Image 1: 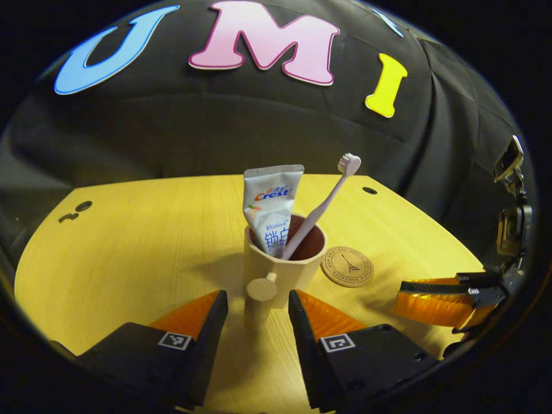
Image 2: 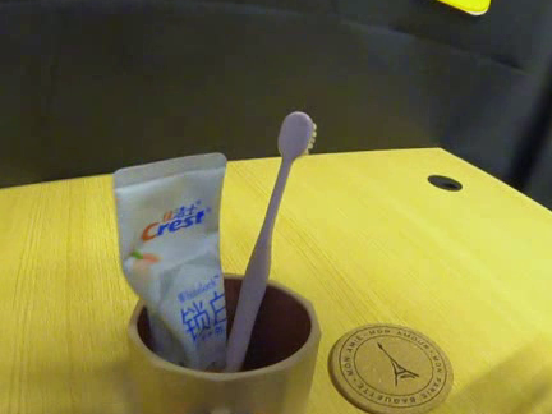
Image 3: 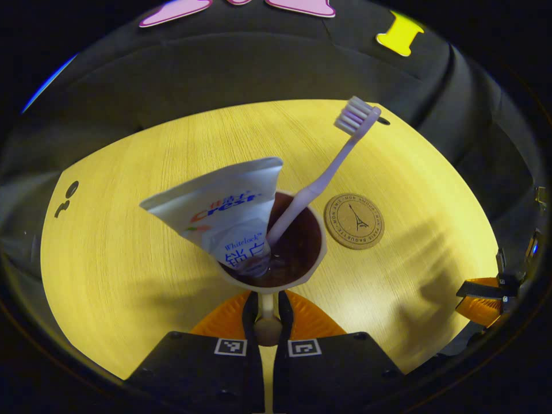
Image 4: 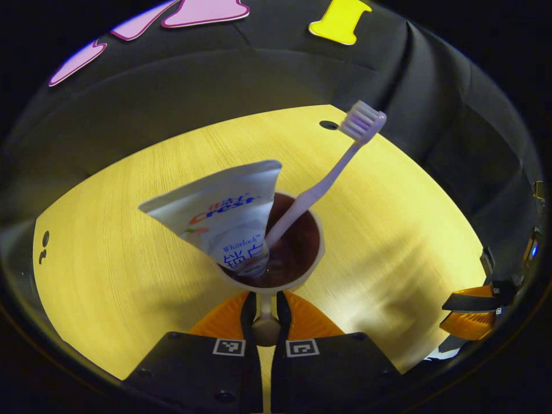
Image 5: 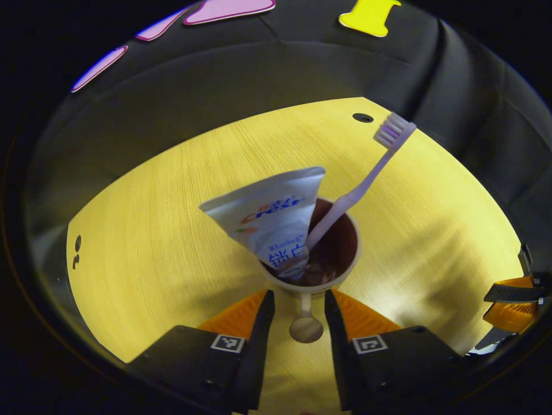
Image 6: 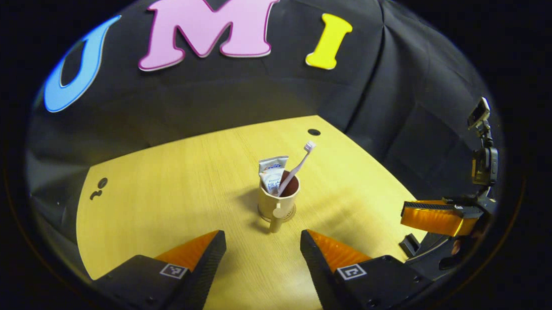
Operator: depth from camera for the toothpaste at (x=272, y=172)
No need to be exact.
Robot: Looking through the camera, the toothpaste at (x=272, y=172) is about 270 mm away.
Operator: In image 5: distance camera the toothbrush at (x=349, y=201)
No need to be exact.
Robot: Along the camera's viewing axis, the toothbrush at (x=349, y=201) is 120 mm out.
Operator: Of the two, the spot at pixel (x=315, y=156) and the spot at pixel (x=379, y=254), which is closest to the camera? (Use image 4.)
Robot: Between the spot at pixel (x=315, y=156) and the spot at pixel (x=379, y=254), the one closer to the camera is the spot at pixel (x=379, y=254).
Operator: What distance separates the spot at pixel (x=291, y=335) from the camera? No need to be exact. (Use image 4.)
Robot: The depth of the spot at pixel (x=291, y=335) is 76 mm.
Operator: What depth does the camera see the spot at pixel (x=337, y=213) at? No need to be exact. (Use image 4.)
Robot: The estimated depth of the spot at pixel (x=337, y=213) from the camera is 285 mm.
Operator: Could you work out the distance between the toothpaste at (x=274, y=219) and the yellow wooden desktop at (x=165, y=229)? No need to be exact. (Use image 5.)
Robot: The estimated distance from the yellow wooden desktop at (x=165, y=229) to the toothpaste at (x=274, y=219) is 263 mm.
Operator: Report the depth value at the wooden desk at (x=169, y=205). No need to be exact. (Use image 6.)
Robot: The estimated depth of the wooden desk at (x=169, y=205) from the camera is 321 mm.
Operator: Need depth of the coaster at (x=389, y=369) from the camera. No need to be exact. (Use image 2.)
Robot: The image puts the coaster at (x=389, y=369) at a depth of 260 mm.
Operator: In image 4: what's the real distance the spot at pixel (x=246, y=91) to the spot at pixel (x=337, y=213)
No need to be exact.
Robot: The spot at pixel (x=246, y=91) and the spot at pixel (x=337, y=213) sit about 353 mm from each other.
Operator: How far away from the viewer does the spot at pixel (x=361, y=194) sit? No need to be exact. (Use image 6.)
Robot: From the lens, the spot at pixel (x=361, y=194) is about 428 mm away.
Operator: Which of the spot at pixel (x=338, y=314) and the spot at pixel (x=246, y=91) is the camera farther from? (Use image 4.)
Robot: Of the pair the spot at pixel (x=338, y=314) and the spot at pixel (x=246, y=91), the one farther out is the spot at pixel (x=246, y=91).
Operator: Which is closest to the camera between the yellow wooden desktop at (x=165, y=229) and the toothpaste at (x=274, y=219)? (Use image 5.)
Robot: Of the yellow wooden desktop at (x=165, y=229) and the toothpaste at (x=274, y=219), nearest the camera position is the toothpaste.
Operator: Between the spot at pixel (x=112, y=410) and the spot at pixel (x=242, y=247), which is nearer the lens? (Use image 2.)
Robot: Of the spot at pixel (x=242, y=247) and the spot at pixel (x=112, y=410), the one in front from the camera's view is the spot at pixel (x=112, y=410).
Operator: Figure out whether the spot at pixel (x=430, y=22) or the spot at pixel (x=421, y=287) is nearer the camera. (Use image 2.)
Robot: Checking the spot at pixel (x=421, y=287) against the spot at pixel (x=430, y=22), the one with less depth is the spot at pixel (x=421, y=287).
